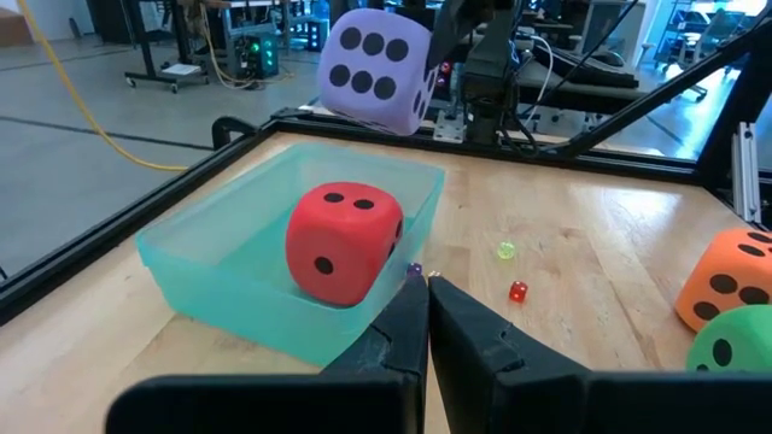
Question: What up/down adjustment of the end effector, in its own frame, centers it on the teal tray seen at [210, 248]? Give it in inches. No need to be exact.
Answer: For the arm to point straight at the teal tray seen at [210, 248], its up/down shift in the end effector's frame is 4 inches down.

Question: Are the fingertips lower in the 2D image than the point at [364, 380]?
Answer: No.

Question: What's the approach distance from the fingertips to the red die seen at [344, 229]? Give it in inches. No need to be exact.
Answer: About 7 inches.

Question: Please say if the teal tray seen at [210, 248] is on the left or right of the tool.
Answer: That's left.

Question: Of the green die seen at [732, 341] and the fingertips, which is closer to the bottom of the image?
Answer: The green die seen at [732, 341] is closer to the bottom edge than the fingertips.

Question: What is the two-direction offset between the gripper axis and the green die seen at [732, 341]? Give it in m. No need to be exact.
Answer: Move the gripper 0.21 meters right and 0.10 meters down.

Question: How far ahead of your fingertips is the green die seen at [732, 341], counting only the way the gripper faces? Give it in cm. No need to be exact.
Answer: Around 11 centimeters to go.

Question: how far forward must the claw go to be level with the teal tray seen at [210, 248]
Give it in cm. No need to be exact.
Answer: 25 centimeters forward.

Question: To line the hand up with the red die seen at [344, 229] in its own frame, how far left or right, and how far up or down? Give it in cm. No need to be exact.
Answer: The in-plane displacement from the gripper axis to the red die seen at [344, 229] amounts to 4 centimeters left and 5 centimeters down.

